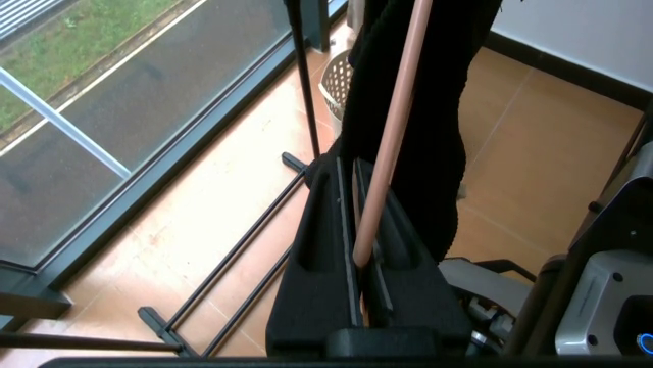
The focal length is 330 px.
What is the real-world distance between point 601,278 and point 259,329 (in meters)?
0.98

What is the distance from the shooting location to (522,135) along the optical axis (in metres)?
1.33

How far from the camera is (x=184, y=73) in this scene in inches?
48.17

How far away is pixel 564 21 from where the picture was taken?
1.27 metres

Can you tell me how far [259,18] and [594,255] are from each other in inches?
56.13

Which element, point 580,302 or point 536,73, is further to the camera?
point 536,73

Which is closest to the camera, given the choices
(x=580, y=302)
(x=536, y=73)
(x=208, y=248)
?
(x=580, y=302)

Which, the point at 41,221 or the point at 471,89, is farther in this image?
the point at 471,89

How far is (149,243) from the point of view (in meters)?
1.21

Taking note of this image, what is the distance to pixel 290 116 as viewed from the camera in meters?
1.44

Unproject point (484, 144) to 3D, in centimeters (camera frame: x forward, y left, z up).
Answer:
(132.5, -64.0, 15.6)

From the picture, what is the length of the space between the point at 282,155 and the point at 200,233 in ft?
1.38

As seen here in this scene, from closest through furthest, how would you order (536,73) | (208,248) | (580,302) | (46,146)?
(580,302) < (46,146) < (208,248) < (536,73)

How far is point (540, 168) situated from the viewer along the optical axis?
4.154 feet

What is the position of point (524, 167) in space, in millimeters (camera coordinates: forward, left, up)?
(1270, -773, 63)

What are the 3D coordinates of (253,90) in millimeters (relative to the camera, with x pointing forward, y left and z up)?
(1449, 310, 406)

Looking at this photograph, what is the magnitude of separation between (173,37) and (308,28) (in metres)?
0.65

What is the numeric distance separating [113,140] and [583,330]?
1.30 m

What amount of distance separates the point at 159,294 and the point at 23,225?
46.5 cm

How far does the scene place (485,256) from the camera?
113.8 centimetres

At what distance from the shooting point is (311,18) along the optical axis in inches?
58.27

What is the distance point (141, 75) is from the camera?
1.09 m

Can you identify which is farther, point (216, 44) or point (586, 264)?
point (216, 44)
